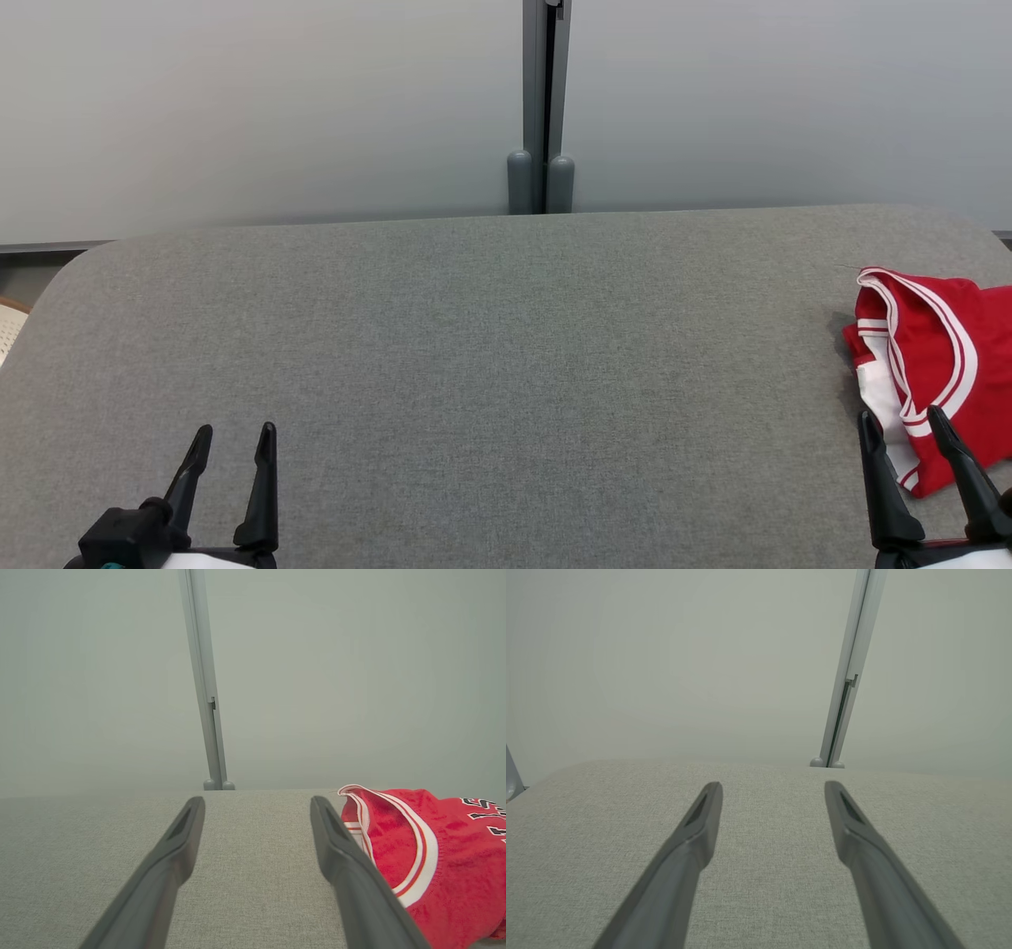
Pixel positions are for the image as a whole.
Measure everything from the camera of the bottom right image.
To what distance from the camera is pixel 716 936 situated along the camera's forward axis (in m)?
0.20

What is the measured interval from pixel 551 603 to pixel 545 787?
0.52 m

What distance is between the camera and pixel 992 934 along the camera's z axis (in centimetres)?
20.1

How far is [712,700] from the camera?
751 mm

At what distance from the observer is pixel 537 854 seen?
0.885 feet

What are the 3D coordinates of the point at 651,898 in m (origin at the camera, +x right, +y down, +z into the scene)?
(-0.026, 0.034, 0.062)

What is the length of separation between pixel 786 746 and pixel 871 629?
1.285 feet

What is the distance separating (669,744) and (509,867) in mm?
581

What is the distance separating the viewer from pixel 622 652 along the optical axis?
2.291 feet

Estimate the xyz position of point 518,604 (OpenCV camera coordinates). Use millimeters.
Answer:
(-583, -376, 648)

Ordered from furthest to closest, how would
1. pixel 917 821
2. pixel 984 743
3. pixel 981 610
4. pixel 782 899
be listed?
pixel 984 743 > pixel 981 610 > pixel 917 821 > pixel 782 899

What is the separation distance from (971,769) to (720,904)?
0.97 m

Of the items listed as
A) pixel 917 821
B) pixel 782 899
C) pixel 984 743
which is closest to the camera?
pixel 782 899

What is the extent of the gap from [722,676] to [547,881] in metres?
0.60

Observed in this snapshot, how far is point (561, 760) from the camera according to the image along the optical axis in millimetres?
837

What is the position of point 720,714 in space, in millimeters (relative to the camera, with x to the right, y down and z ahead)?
(-109, -130, 769)

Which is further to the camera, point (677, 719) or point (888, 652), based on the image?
point (677, 719)

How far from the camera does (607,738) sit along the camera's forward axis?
31.74 inches

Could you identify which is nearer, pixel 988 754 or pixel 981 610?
pixel 981 610

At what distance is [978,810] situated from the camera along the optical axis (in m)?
0.37

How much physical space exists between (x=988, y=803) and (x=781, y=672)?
555 millimetres

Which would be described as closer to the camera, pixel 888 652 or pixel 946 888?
pixel 946 888

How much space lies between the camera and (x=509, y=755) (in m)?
0.83
